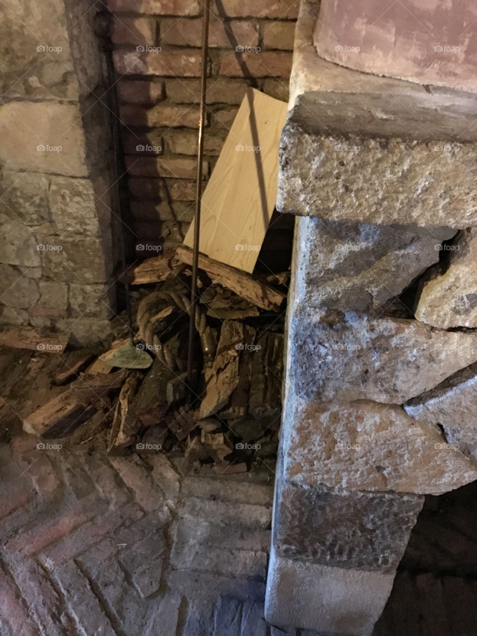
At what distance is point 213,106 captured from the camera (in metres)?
2.60

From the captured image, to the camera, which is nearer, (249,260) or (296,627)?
(296,627)

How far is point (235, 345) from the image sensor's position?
2.64 meters

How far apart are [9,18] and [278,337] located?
6.50 feet

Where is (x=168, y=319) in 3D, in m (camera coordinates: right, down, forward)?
(-0.40, 0.01, 2.73)

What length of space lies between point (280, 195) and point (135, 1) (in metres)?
1.97

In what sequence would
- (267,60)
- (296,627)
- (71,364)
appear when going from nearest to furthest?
(296,627), (267,60), (71,364)

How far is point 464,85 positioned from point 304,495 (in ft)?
3.92

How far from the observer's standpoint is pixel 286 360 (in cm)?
191

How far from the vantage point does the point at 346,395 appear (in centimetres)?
126

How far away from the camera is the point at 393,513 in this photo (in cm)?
151

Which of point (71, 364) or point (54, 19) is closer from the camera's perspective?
point (54, 19)

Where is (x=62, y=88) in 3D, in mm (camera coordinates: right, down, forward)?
(-826, -1079, 2266)

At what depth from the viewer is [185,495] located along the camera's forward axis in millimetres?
2547

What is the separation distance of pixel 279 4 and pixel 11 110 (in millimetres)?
1384

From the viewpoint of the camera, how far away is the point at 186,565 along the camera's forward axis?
2.26 metres

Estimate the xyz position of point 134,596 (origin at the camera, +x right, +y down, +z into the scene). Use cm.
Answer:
(-46, 124, 215)

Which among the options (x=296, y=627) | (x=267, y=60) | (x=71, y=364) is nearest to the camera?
(x=296, y=627)

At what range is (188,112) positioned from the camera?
2604mm

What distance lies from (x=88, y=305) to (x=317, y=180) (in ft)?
7.67

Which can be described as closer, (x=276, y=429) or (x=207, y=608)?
(x=207, y=608)

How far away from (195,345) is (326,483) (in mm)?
1459

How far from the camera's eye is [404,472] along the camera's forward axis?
138 cm
